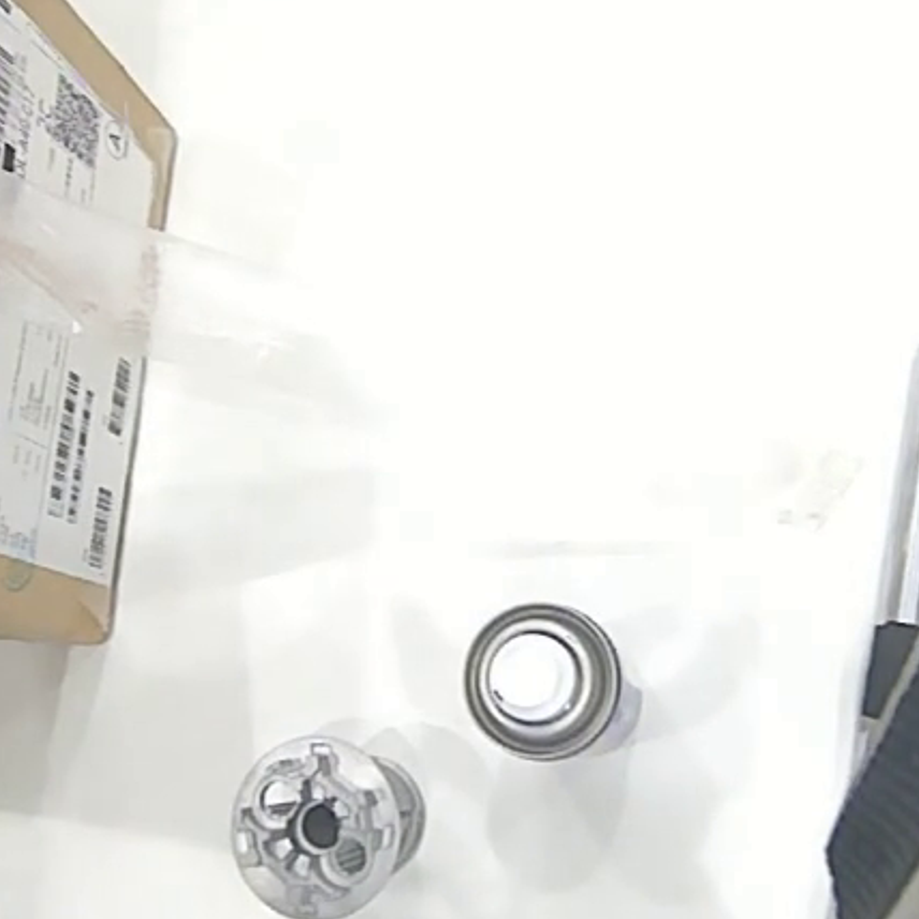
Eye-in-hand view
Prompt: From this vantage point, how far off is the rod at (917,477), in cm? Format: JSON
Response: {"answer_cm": 36}

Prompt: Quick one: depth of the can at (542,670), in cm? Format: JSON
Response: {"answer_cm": 28}

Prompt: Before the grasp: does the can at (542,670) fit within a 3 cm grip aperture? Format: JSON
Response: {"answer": false}

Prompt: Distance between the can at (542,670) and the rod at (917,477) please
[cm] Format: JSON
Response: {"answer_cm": 17}

